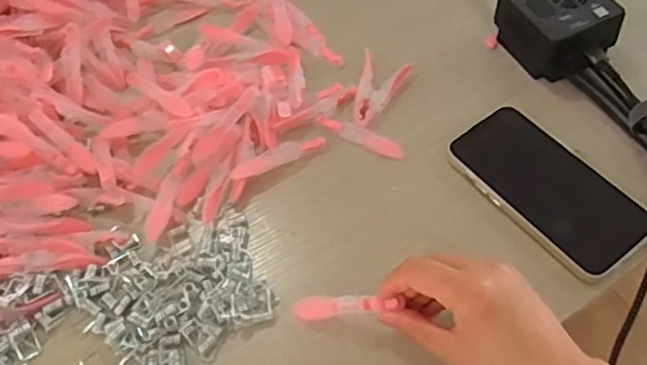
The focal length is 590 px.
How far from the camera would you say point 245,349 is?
1.275ft

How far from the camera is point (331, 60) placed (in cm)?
53.2

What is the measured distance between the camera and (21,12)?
571 millimetres

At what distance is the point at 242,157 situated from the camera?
1.542ft

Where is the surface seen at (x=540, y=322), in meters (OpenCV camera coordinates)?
(0.120, 0.077, 0.322)

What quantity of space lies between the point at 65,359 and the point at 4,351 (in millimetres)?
40

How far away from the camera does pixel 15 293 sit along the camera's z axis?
41.0 centimetres

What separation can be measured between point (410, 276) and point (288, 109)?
197 millimetres

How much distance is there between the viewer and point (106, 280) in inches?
16.54

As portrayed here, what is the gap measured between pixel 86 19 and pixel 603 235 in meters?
0.480

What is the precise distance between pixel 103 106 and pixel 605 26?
0.425 metres

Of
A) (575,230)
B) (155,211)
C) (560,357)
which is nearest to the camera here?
(560,357)

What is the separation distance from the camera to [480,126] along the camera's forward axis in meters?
0.456

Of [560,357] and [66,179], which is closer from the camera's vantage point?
[560,357]

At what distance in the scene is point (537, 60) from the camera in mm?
478

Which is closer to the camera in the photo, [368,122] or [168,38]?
[368,122]

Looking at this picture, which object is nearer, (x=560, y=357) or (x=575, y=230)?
(x=560, y=357)

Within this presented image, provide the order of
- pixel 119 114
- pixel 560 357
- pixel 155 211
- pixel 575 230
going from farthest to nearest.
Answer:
pixel 119 114 > pixel 155 211 > pixel 575 230 > pixel 560 357

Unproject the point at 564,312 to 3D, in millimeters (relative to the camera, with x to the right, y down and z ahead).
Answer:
(160, 87, 387)

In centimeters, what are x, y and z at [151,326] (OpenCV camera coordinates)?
(-11.3, 9.4, 39.2)

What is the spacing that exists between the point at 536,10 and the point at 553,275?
0.704 feet

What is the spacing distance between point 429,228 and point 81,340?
0.248 meters

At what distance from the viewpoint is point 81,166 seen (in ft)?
1.543
